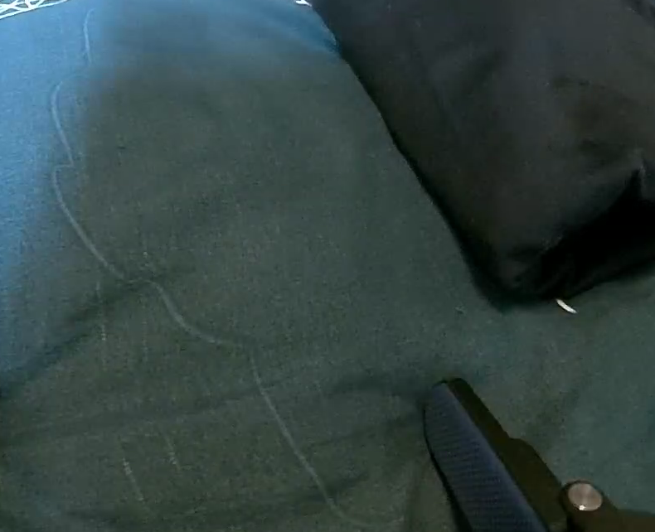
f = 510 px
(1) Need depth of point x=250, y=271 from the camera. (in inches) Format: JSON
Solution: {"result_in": 4.7}
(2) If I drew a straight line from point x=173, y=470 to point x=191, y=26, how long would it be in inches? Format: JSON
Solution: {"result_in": 5.5}
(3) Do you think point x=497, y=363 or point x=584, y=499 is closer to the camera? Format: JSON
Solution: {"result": "point x=584, y=499"}
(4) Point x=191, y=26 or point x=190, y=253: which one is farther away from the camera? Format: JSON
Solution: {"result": "point x=191, y=26"}
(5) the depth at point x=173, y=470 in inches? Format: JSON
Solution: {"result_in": 3.7}
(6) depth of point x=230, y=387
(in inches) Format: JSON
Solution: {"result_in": 4.1}
